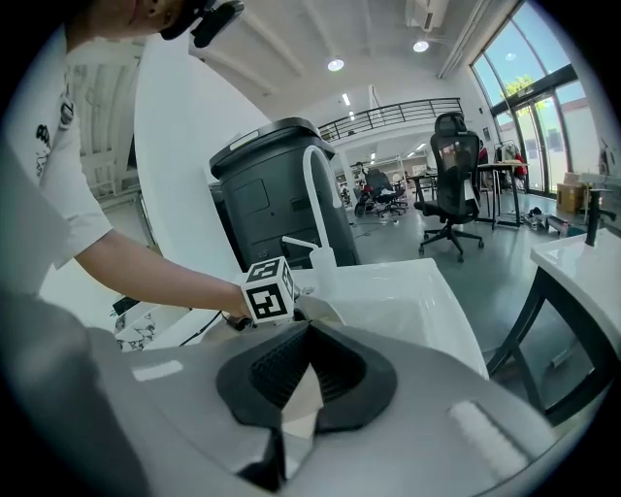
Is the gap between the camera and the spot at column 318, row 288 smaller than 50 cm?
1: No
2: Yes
2: Yes
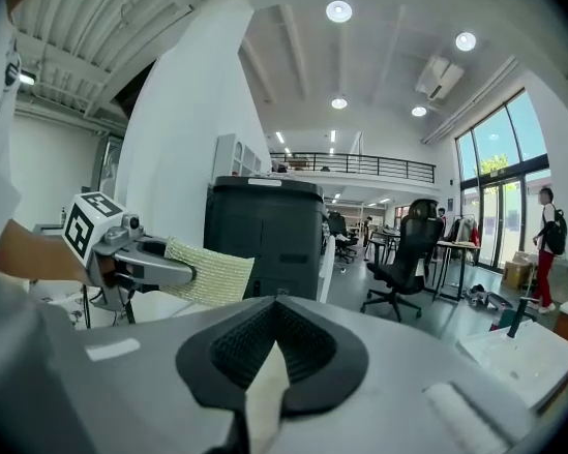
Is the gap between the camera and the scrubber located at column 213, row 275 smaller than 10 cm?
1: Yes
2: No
2: No
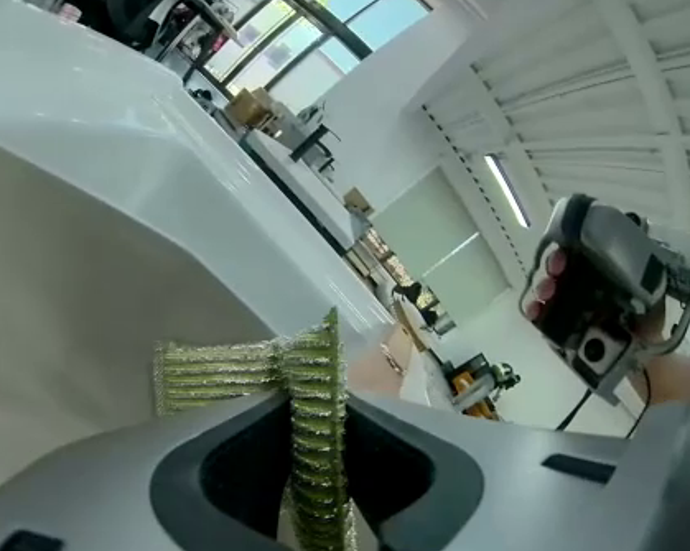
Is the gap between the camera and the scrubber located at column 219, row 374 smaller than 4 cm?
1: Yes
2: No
2: No
